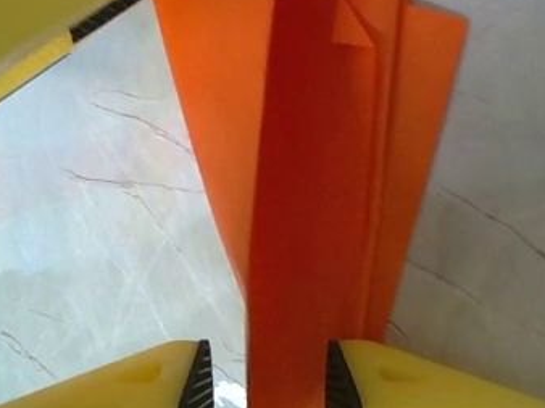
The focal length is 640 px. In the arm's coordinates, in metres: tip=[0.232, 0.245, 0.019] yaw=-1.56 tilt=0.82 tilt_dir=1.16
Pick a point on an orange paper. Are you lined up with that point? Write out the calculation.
Orange paper: at (315, 78)
Where the gripper would land, going straight down: (295, 356)
Offset right in the image ~ 0.004 m
Offset up in the image ~ 0.043 m
Image right, in the arm's axes = (cos(yaw), sin(yaw)) = (cos(-1.56), sin(-1.56)) = (0.011, -1.000)
Image up, in the arm's axes = (-sin(yaw), cos(yaw)) = (1.000, 0.011)
Move = offset right * image right + offset up * image up = 0.004 * (0.011, -1.000) + 0.043 * (1.000, 0.011) = (0.043, -0.004) m
New position = tip + move = (0.232, 0.245) + (0.043, -0.004) = (0.275, 0.241) m
Distance to move = sqrt(0.043**2 + (-0.004)**2) = 0.043 m
Lined up (within 0.02 m)? 0.043 >= 0.02, so no
